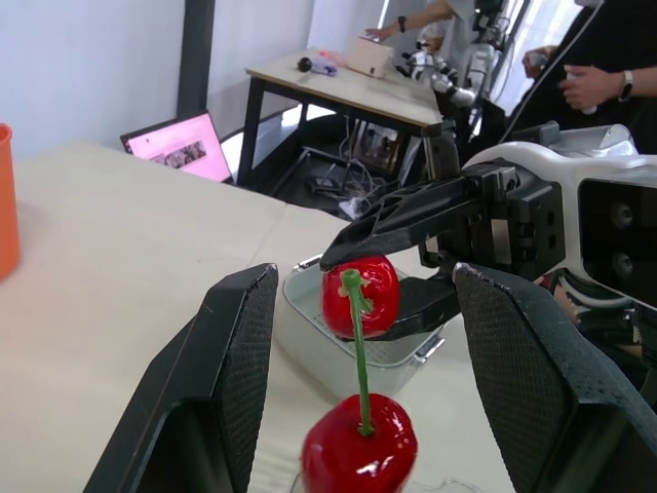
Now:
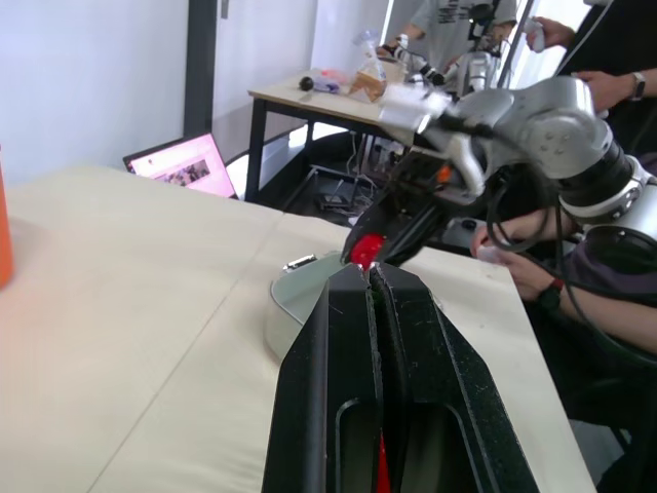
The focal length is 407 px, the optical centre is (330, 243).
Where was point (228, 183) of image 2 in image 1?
[223, 164]
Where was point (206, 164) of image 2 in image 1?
[203, 145]
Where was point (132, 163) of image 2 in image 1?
[130, 142]
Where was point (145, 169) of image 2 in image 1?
[142, 149]
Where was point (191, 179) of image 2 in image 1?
[187, 159]
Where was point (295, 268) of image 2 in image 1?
[305, 267]
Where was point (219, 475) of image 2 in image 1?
hidden
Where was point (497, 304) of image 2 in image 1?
hidden
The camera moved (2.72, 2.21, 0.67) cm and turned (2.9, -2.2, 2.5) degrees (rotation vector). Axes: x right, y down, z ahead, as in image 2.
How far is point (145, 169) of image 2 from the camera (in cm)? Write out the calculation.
In image 1: (142, 149)
Lens distortion: small
With the camera's turn undone = (142, 149) rotated by (-2.9, 2.2, -2.5) degrees = (159, 180)
Shift in x = 159 − 145 = 14 px
Pixels from centre = 159 − 330 = -171 px
Depth = (focal length × move right − pixels from centre × move ahead) ÷ shift = (407 × 2.72 − (-171) × 0.67) ÷ 14 = (1107.04 − (-114.57)) ÷ 14 = 1221.61 ÷ 14 = 87.3 cm
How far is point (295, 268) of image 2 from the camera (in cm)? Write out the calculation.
In image 1: (305, 267)
Lens distortion: small
With the camera's turn undone = (305, 267) rotated by (-2.9, 2.2, -2.5) degrees = (322, 288)
Shift in x = 322 − 295 = 27 px
Pixels from centre = 322 − 330 = -8 px
Depth = (focal length × move right − pixels from centre × move ahead) ÷ shift = (407 × 2.72 − (-8) × 0.67) ÷ 27 = (1107.04 − (-5.36)) ÷ 27 = 1112.4 ÷ 27 = 41.2 cm
